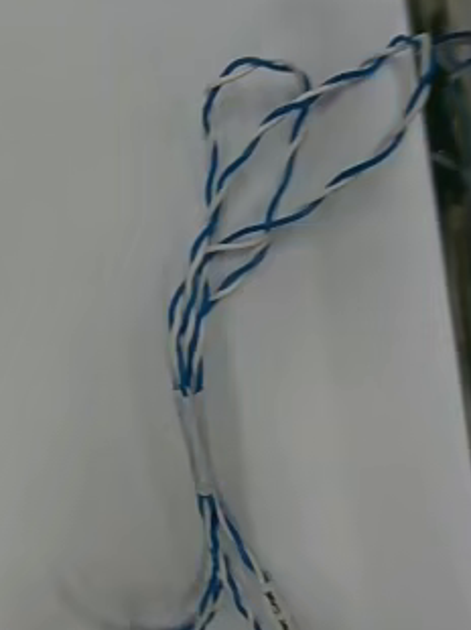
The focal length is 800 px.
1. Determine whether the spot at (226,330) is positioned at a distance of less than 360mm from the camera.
Yes.
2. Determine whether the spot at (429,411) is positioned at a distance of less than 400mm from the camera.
Yes.
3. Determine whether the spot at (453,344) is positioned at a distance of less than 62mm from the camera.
No.
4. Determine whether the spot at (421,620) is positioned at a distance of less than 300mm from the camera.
Yes.
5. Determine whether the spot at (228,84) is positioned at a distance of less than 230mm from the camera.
Yes.
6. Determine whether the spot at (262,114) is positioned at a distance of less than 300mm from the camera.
Yes.
